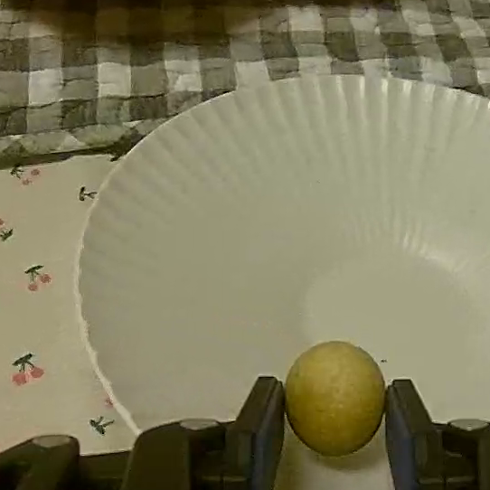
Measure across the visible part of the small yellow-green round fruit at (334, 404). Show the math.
Physical size ~ 2.6 cm
Endpoints: (334, 341), (334, 456)
Size in the image = 456 - 341 = 115 px
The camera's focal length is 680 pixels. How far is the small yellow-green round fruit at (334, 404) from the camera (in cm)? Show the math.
Depth = focal length * physical size / size in the image = 680 * 2.6 / 115 = 15.4 cm
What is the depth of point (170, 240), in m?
0.22
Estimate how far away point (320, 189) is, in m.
0.27
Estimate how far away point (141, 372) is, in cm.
17.3
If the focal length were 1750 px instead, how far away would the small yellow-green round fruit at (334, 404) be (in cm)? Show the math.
Depth = focal length * physical size / size in the image = 1750 * 2.6 / 115 = 39.6 cm
